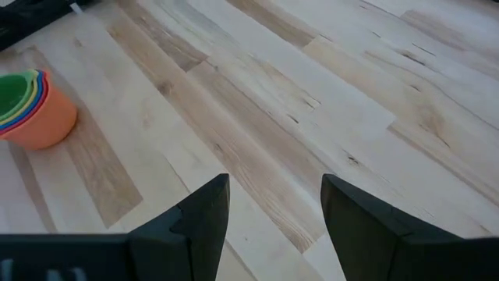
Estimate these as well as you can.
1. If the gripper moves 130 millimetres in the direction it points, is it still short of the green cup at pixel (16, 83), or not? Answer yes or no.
Yes
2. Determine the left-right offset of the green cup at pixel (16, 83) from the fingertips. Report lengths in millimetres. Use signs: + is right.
-283
